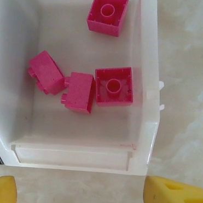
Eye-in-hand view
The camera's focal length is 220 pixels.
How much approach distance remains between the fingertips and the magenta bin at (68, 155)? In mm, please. Around 67mm
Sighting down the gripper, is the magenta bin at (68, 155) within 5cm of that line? Yes
